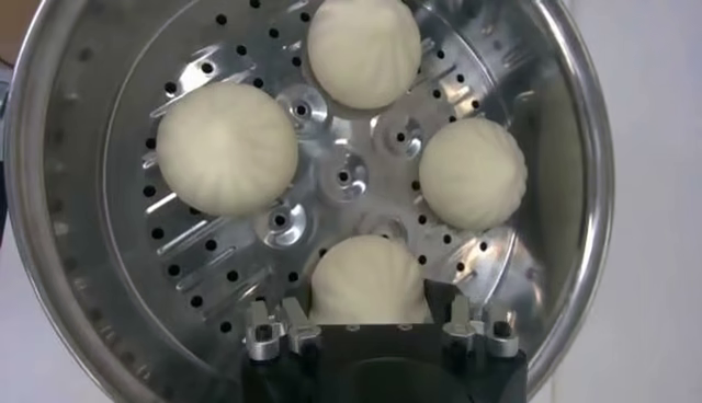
(1) Is pixel (601, 49) located more distant from the camera compared to pixel (61, 174)?
Solution: yes
(2) depth from camera for the perforated tray at (210, 264)
In cm, please. Digits only.
Solution: 21.6
(3) Checking: how far is the perforated tray at (210, 264) from pixel (126, 107) in cm? Digits only.
Solution: 10.2
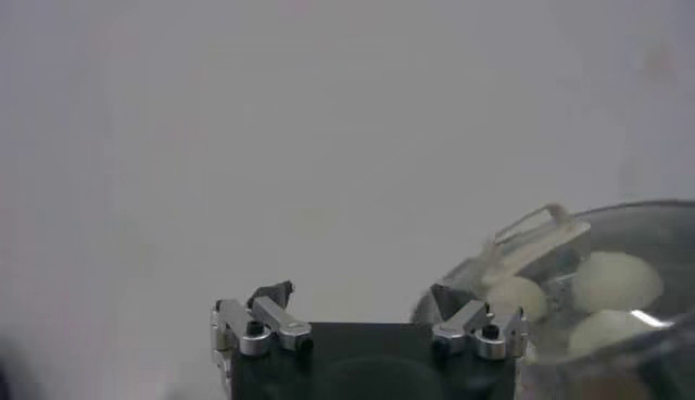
(4) depth from camera for pixel (661, 194)
In cm, please. Digits only.
Solution: 66.8
(5) Checking: how far is pixel (394, 19) from pixel (661, 194) in cm? Digits only.
Solution: 60.3
